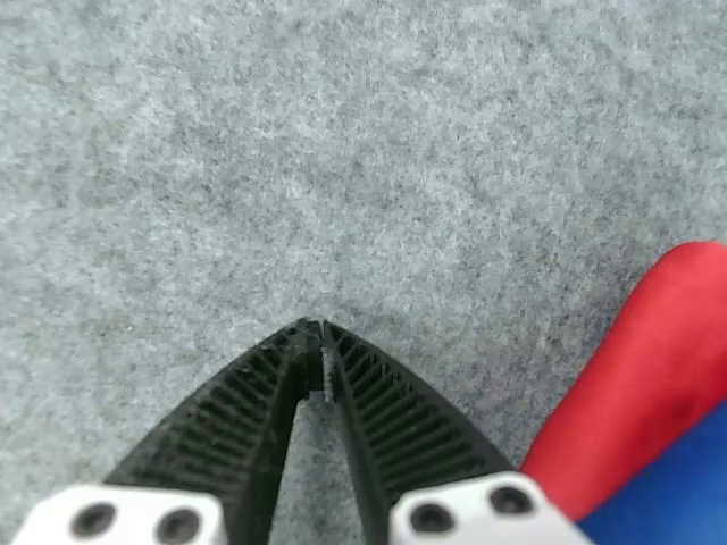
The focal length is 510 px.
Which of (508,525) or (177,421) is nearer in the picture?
(508,525)

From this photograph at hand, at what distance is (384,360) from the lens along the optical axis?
4.37 inches

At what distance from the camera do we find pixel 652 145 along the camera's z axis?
0.150 metres

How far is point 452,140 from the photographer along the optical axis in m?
0.143

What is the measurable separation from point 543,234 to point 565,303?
0.020 m

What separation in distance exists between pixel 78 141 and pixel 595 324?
146mm

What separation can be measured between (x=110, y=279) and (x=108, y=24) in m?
0.066

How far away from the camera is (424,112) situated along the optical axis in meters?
0.143

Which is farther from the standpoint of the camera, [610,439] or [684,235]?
[684,235]

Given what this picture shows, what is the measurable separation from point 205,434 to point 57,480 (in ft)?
0.210

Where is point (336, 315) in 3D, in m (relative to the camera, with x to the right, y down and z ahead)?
(-0.005, 0.013, 0.136)

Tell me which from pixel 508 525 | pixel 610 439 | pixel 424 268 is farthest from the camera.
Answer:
pixel 424 268

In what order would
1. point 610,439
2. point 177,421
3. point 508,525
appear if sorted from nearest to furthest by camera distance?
1. point 508,525
2. point 177,421
3. point 610,439

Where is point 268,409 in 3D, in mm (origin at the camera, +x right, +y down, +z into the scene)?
(-16, 27, 96)

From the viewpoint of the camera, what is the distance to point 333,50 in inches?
5.53

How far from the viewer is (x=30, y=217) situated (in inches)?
5.10

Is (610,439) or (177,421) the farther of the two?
(610,439)

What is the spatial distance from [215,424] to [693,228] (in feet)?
0.464

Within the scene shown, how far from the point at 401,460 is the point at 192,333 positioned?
0.226ft

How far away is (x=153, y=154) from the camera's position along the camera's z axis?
0.133m

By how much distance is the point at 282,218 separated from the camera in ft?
0.447

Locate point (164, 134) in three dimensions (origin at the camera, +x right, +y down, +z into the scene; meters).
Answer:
(-0.050, -0.034, 0.134)

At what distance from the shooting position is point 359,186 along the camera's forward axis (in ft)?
0.456
